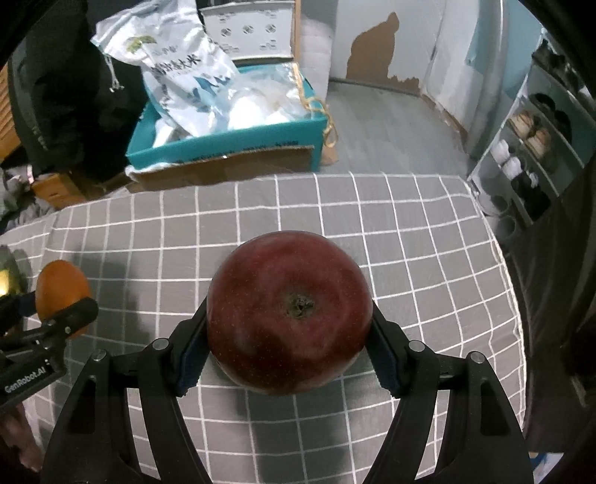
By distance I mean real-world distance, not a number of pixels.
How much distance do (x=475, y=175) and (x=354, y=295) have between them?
1159 mm

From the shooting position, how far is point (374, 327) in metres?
0.085

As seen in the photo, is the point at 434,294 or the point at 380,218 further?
the point at 380,218

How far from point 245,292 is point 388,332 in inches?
2.24

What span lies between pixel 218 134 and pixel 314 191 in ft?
0.649

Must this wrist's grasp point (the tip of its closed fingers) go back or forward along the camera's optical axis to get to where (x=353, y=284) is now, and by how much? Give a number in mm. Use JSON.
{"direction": "back", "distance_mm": 50}

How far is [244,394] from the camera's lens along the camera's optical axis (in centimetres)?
15.8

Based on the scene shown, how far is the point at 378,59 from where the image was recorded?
1037 mm

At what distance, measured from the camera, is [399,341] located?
74 millimetres

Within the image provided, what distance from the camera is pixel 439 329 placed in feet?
0.565

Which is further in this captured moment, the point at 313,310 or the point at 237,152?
the point at 237,152

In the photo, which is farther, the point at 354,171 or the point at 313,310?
the point at 354,171

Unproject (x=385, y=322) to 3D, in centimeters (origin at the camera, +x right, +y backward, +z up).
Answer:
(4.1, -8.5, -3.4)

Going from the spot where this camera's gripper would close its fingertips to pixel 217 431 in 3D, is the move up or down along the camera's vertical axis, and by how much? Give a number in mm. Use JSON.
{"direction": "down", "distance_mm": 124}

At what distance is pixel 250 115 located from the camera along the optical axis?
1.156 feet

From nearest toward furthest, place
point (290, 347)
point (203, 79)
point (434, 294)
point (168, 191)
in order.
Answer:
point (290, 347) → point (434, 294) → point (168, 191) → point (203, 79)

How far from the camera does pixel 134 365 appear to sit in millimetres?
60

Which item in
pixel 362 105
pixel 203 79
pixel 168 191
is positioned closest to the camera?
pixel 168 191

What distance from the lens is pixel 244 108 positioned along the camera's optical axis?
349 millimetres

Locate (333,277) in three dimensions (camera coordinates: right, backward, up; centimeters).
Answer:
(1.5, -7.6, -1.2)

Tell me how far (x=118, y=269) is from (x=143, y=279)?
3.8cm

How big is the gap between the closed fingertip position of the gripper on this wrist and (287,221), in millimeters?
107

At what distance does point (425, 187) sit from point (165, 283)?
303 millimetres

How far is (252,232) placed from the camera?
0.709 ft

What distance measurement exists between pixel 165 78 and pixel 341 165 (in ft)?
2.169

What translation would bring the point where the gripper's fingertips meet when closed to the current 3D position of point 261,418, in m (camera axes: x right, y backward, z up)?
(-0.023, -0.018, -0.109)

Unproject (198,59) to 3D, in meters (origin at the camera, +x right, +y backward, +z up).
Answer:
(-0.186, -0.339, 0.378)
